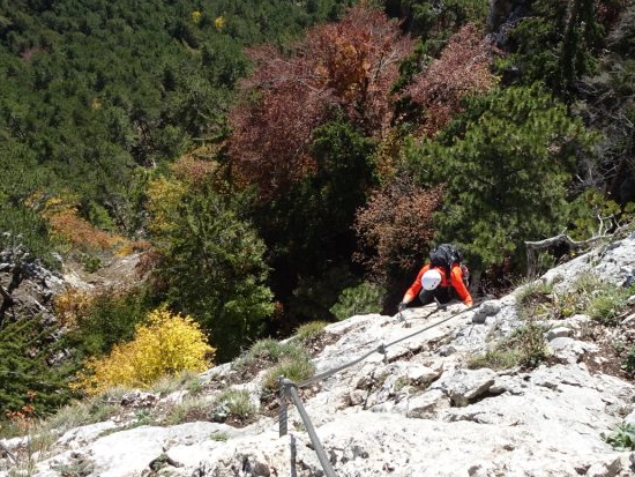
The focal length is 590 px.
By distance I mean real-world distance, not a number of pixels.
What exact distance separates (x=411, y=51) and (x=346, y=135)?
18.4ft

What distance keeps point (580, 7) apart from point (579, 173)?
572 cm

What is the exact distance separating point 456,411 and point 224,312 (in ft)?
54.9

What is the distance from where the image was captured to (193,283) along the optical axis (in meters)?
22.0

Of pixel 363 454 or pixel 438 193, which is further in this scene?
pixel 438 193

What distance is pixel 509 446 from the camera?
372 cm

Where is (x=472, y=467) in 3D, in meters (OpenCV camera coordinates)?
(0.93, 1.36, 3.41)

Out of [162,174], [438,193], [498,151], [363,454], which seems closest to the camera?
[363,454]

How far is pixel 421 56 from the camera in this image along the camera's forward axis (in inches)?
911

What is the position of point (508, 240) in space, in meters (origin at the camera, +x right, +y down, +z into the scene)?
(3.84, 0.05, 11.41)

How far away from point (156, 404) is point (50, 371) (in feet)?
40.5

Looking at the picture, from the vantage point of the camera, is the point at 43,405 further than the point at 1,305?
No

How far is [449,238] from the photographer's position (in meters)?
12.9

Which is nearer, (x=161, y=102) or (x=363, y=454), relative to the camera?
(x=363, y=454)

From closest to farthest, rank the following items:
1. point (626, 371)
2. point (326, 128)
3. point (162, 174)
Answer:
point (626, 371) < point (326, 128) < point (162, 174)

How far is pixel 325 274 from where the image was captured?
22950 millimetres

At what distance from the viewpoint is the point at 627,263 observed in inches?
262

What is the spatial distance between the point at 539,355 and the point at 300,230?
60.7 feet

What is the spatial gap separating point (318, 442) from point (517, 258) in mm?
9524

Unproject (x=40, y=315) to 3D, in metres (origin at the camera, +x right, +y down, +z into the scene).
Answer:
(-13.13, 3.72, 30.00)

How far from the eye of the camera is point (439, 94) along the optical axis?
808 inches

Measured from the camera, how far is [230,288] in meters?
21.7

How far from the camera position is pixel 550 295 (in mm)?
6848
